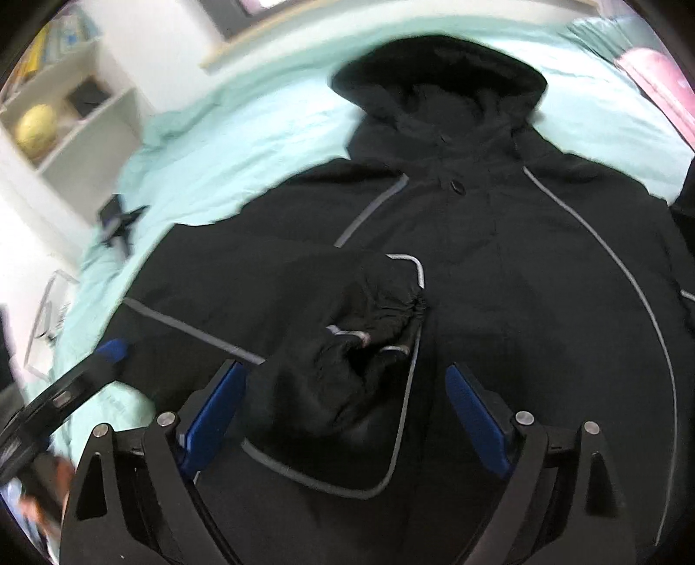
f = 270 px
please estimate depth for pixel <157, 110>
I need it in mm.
734 mm

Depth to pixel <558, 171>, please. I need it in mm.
173 mm

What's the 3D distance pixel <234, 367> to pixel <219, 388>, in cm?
1.5 cm

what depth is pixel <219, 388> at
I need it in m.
0.085 m

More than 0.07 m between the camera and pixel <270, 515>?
yes

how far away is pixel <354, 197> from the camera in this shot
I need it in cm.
24.5 cm

